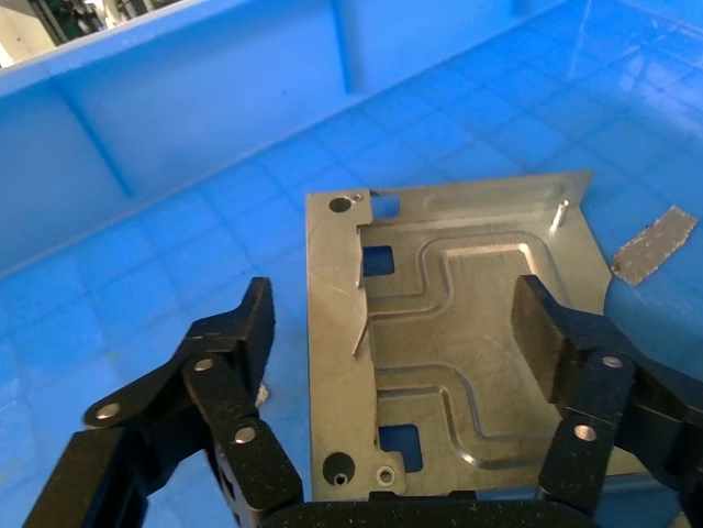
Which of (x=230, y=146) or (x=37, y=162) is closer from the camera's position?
(x=37, y=162)

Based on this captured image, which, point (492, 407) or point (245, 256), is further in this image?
point (245, 256)

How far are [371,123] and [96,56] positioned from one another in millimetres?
172

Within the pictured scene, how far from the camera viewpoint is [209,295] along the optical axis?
254mm

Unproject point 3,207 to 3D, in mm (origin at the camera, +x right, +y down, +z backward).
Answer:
(-187, -30, -258)

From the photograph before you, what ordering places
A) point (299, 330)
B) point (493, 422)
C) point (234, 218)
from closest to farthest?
1. point (493, 422)
2. point (299, 330)
3. point (234, 218)

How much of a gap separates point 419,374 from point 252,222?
0.14 metres

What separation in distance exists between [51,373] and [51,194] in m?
0.10

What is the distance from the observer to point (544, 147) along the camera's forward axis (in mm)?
301

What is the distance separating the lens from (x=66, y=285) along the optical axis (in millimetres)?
272

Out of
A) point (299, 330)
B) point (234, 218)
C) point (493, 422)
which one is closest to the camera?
point (493, 422)

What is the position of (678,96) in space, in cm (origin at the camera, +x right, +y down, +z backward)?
(22.3, -11.4, -32.0)

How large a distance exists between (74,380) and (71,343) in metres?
0.02

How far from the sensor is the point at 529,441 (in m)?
0.18

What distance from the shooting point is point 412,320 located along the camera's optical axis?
22.1cm

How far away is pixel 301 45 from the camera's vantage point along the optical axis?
293 mm

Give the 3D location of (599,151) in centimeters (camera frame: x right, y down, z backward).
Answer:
(15.4, -7.0, -29.4)

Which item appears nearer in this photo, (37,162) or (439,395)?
(439,395)

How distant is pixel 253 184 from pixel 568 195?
188 millimetres

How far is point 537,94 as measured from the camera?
33.9cm

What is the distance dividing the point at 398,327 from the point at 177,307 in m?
0.12

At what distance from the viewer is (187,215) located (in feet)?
0.98

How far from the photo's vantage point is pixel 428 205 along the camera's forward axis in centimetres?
25.7
